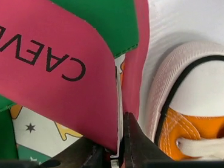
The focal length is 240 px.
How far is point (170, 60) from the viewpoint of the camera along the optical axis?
0.17 metres

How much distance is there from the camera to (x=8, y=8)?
0.321ft

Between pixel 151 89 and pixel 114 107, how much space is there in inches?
3.47

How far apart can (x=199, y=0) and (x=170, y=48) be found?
4.4 cm

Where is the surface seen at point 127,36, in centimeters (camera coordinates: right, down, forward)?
(0.8, -2.2, 11.2)

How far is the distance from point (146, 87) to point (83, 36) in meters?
0.11

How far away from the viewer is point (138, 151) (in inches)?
3.33

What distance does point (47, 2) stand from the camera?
0.10m

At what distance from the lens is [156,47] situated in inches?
7.63

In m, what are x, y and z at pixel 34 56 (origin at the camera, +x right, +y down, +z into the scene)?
(-0.031, -0.011, 0.096)

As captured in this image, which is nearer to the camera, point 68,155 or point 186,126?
point 68,155

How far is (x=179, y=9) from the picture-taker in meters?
0.19

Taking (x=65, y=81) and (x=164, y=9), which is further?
(x=164, y=9)

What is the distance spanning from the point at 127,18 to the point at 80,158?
0.221 feet

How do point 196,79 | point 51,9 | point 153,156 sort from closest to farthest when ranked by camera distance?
point 153,156 → point 51,9 → point 196,79

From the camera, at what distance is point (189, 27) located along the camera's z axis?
191 mm

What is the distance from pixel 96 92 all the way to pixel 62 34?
1.09 inches

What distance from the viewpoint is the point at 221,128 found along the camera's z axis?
6.33 inches

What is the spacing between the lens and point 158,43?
193 millimetres

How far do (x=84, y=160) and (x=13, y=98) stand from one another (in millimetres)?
38

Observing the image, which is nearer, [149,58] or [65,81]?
[65,81]

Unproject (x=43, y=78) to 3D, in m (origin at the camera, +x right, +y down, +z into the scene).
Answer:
(-0.027, -0.002, 0.095)

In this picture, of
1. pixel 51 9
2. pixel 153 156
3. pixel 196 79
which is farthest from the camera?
pixel 196 79
